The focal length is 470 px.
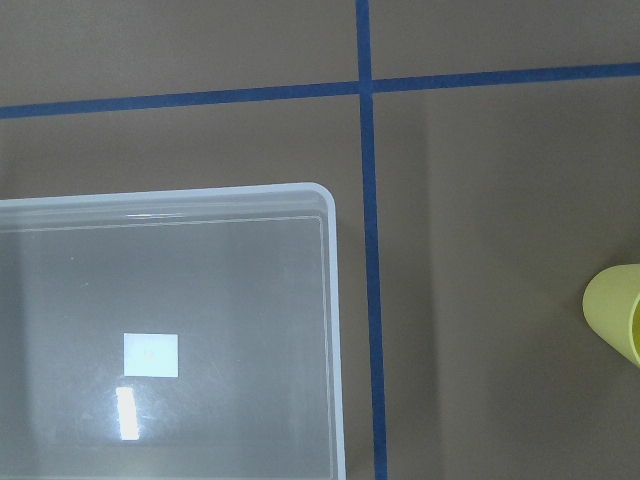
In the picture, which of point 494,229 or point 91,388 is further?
point 91,388

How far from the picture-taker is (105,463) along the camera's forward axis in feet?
1.252

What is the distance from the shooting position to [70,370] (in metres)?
0.382

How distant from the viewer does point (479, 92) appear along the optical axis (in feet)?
1.138

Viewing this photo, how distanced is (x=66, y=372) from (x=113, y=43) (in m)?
0.270

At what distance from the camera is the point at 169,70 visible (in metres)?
0.367

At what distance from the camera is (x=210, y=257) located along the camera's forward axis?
368 millimetres

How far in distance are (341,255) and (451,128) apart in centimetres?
12.7

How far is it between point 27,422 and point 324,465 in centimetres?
25.0

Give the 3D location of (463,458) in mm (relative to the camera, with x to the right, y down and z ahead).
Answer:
(110, 166, 358)

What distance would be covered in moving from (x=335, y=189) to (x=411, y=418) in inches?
7.35

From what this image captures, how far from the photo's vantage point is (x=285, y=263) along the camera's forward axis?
1.192ft

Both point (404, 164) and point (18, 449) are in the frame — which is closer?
point (404, 164)

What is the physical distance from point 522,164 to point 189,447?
341 millimetres

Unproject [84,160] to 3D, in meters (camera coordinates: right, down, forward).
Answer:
(-0.191, -0.067, 0.376)

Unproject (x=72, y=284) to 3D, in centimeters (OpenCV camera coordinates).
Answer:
(-20.3, 3.4, 38.0)

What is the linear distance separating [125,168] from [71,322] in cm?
13.4

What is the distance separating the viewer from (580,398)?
34.9 cm

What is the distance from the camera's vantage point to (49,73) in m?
0.376

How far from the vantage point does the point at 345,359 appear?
363mm

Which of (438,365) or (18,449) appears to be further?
(18,449)
